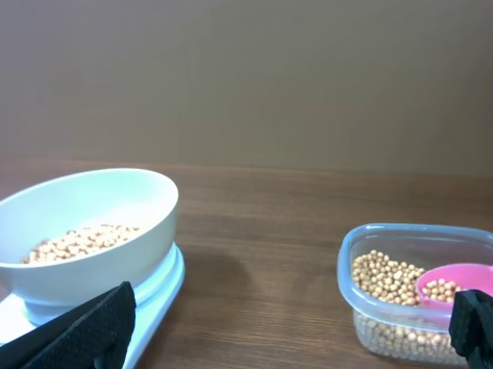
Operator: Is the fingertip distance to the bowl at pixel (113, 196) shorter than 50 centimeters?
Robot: Yep
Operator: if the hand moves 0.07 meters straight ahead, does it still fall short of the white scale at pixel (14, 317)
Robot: Yep
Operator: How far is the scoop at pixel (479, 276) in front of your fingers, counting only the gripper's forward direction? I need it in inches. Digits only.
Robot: 6.6
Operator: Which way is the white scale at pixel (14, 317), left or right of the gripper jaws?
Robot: left
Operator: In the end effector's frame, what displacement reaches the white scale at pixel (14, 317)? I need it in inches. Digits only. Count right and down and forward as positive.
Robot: [-9.9, 6.3, 5.7]
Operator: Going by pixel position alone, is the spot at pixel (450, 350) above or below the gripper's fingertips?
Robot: Below
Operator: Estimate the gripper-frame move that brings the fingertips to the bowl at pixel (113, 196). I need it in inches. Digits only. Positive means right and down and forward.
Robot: [-8.3, 4.1, 10.4]
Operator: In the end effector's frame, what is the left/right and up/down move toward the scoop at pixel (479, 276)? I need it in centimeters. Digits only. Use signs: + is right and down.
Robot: [16.1, 13.2]
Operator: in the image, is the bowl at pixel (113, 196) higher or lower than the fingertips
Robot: Higher
